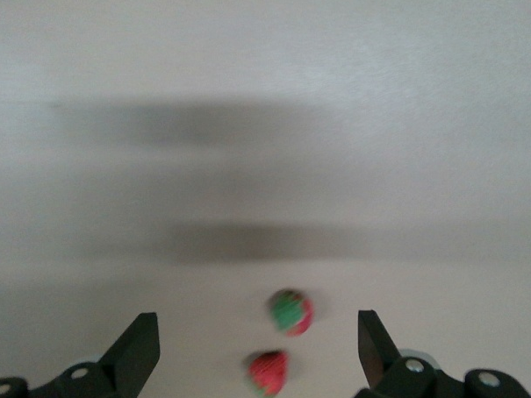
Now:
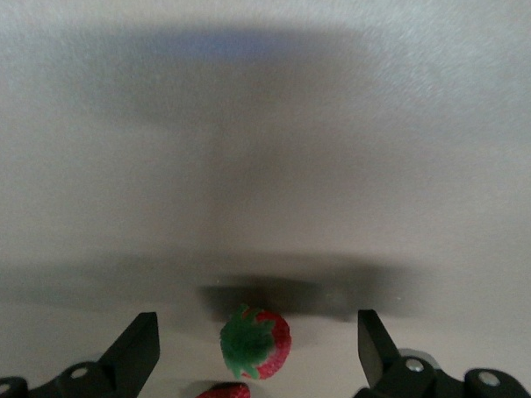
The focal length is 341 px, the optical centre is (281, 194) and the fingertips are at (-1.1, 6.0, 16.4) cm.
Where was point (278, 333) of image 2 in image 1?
[302, 307]
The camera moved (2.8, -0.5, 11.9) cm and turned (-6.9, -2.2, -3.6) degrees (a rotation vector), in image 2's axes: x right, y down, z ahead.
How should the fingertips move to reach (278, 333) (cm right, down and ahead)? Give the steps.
In image 1: (302, 307)
Lens distortion: small
Without the rotation = (302, 307) rotated by (6.9, 2.2, 3.6) degrees = (309, 265)
Disparity in y = 265 − 333 = -68 px
Pixels from centre = 265 − 194 = 71 px
Depth = (focal length × move down − pixels from centre × move ahead) ÷ disparity = (341 × (-0.5) − 71 × 11.9) ÷ (-68) = (-170.5 − 844.9) ÷ (-68) = -1015.4 ÷ (-68) = 14.9 cm
Right of the camera = (x − centre x) × depth ÷ focal length = (278 − 281) × 14.9 ÷ 341 = -0.1 cm
Down from the camera = (y − centre y) × depth ÷ focal length = (333 − 194) × 14.9 ÷ 341 = 6.1 cm
Offset = (right, down, depth) − fingertips = (-0.1, 6.1, 14.9) − (-1.1, 6.0, 16.4) = (1.0, 0.1, -1.5) cm
Is that point where the fingertips would close? yes
